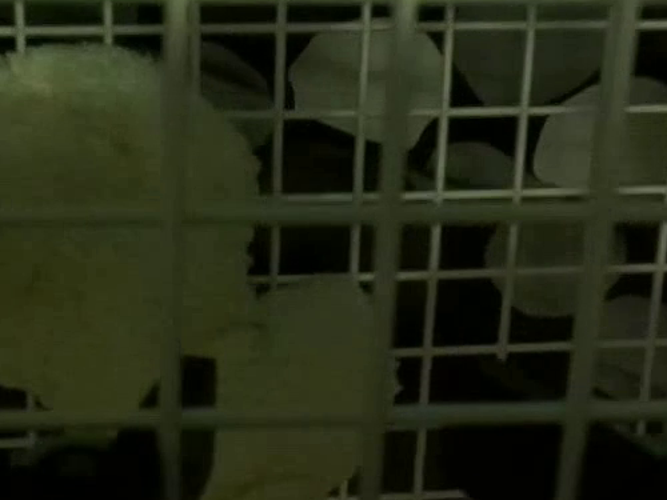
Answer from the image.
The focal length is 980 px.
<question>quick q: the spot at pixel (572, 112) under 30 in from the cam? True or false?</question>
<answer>True.</answer>
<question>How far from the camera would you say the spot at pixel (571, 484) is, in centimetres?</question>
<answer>15.0 cm or so.</answer>
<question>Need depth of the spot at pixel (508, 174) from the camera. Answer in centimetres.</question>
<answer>I'd estimate 56.7 cm.</answer>
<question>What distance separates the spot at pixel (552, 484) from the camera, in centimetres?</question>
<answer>15.9 cm.</answer>
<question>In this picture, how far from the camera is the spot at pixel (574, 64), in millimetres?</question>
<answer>The depth is 565 mm.</answer>
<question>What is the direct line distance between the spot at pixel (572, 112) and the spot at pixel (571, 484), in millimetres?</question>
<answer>Roughly 443 mm.</answer>
